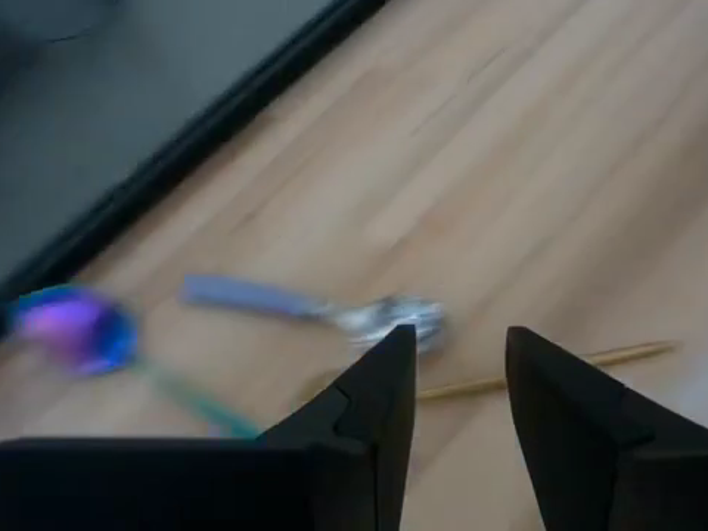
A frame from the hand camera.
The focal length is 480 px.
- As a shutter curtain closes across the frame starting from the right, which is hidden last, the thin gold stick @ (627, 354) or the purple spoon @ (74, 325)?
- The purple spoon
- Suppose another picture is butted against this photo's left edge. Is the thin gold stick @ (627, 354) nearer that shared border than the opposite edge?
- No
